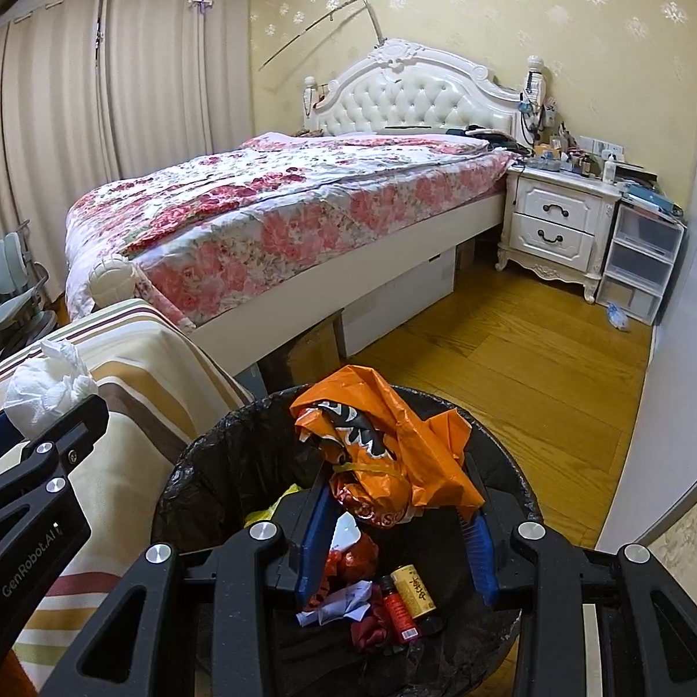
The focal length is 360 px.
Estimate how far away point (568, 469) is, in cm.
87.3
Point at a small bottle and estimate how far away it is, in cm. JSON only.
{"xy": [399, 604], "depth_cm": 26.8}
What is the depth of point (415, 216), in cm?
109.7
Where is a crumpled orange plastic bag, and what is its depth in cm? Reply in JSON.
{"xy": [382, 442], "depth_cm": 9.9}
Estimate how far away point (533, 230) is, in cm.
150.7
